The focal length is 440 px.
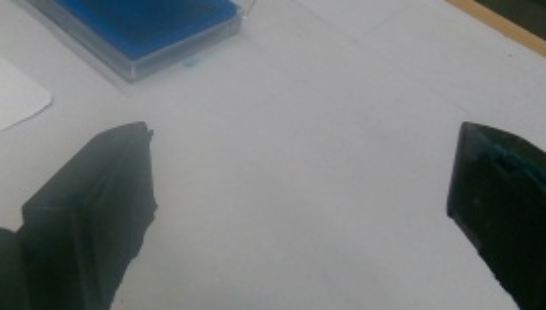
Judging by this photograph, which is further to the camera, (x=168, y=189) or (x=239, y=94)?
(x=239, y=94)

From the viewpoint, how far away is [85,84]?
0.683 ft

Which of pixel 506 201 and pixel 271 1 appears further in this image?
pixel 271 1

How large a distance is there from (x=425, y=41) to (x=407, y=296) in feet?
0.72

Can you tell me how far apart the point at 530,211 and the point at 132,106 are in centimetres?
17.6

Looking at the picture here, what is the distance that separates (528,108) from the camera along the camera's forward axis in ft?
1.01

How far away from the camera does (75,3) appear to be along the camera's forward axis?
0.22 meters

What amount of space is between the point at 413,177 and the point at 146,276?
0.14 metres

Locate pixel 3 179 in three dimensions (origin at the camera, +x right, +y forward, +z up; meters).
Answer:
(-0.102, 0.164, -0.009)

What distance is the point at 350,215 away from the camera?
0.20m

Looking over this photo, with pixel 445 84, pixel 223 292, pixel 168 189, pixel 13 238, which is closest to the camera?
pixel 13 238

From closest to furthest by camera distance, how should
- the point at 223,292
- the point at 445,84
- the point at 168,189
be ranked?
the point at 223,292
the point at 168,189
the point at 445,84

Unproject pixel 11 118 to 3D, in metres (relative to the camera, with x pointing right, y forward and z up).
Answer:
(-0.111, 0.183, 0.015)

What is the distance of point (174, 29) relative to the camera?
233 mm

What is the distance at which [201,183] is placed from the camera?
0.620 feet

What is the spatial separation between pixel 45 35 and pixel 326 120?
154 mm

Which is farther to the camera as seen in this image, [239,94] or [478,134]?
[239,94]

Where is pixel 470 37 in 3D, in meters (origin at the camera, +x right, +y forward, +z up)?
(0.163, 0.362, 0.097)

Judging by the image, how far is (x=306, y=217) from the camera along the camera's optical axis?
0.19m

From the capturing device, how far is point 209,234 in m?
0.17

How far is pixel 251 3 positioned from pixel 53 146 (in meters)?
0.15

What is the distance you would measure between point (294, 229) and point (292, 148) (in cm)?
4.6

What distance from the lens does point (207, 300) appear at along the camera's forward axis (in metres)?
0.16
